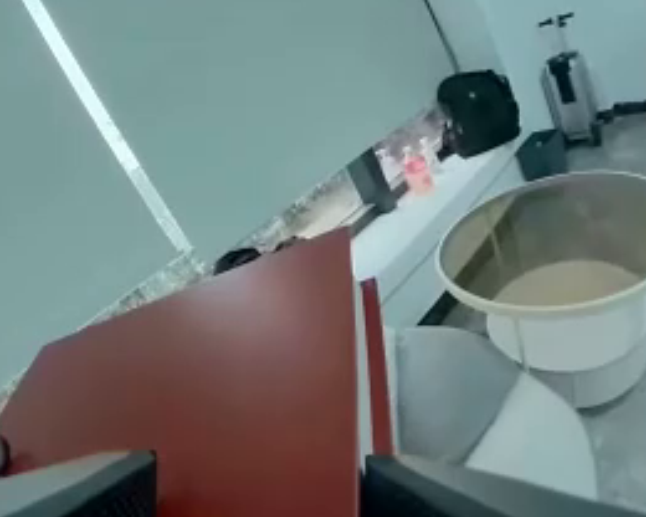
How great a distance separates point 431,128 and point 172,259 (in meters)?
1.37

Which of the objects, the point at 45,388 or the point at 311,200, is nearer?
the point at 45,388

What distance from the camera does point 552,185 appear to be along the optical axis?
3.528 ft

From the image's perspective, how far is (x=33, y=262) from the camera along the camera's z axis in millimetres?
763

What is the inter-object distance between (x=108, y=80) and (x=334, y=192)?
3.206 ft

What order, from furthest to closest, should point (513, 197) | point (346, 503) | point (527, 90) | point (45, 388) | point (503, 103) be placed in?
1. point (527, 90)
2. point (503, 103)
3. point (513, 197)
4. point (45, 388)
5. point (346, 503)

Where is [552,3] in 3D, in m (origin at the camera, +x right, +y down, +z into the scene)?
(1.516, -1.609, 2.026)

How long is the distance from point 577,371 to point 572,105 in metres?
1.94

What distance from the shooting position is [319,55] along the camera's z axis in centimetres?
130.7

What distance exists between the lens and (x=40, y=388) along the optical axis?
13.5cm

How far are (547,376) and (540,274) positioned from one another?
412mm

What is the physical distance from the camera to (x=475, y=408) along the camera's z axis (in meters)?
0.71

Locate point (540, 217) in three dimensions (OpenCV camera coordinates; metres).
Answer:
(0.671, -0.128, 1.108)

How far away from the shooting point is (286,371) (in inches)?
4.42

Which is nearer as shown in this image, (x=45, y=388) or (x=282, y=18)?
(x=45, y=388)

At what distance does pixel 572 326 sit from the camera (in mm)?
809

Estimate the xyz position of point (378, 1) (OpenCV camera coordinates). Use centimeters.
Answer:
(28.1, -114.2, 151.8)

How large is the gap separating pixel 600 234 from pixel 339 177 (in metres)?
0.98

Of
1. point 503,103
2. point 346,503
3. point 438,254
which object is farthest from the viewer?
point 503,103

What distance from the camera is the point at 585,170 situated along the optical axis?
1900 mm

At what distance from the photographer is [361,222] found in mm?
1548

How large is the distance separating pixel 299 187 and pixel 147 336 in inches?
45.36

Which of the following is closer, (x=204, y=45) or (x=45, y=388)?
(x=45, y=388)
